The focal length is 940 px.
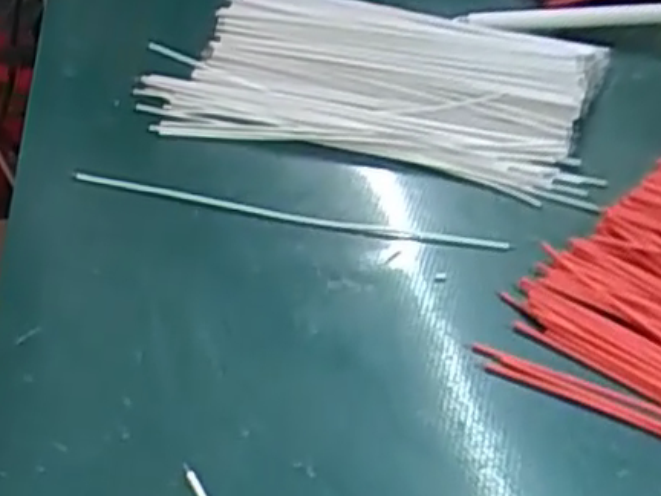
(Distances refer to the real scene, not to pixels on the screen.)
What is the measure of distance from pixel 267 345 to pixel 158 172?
9.2 cm

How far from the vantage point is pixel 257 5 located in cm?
40.6

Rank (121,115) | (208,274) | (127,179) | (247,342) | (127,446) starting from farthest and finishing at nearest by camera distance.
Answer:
(121,115), (127,179), (208,274), (247,342), (127,446)

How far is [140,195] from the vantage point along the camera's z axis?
318 millimetres

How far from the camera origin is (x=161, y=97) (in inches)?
14.49

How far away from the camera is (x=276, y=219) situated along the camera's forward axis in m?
0.307

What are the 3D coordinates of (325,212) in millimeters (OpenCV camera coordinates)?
(-2, -12, 310)

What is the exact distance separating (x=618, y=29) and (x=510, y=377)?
224 millimetres

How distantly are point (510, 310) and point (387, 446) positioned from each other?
0.064 meters

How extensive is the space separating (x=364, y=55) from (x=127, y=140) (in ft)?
0.334

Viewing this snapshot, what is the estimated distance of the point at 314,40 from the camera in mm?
385

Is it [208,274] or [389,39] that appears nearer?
[208,274]

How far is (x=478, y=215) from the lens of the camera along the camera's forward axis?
312 millimetres

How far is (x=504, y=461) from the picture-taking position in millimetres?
224

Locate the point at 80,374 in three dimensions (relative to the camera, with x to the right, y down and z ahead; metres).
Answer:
(-0.066, 0.033, 0.250)

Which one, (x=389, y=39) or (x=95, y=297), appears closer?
(x=95, y=297)

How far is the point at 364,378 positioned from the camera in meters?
0.250

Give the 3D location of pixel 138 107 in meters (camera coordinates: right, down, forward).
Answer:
(-0.074, -0.054, 0.365)

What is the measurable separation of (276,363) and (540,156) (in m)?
0.133

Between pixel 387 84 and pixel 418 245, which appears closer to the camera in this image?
pixel 418 245

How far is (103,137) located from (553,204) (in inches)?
6.39

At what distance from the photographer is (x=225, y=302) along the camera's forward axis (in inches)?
10.84

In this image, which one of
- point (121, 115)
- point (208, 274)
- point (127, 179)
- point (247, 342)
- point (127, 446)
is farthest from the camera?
point (121, 115)
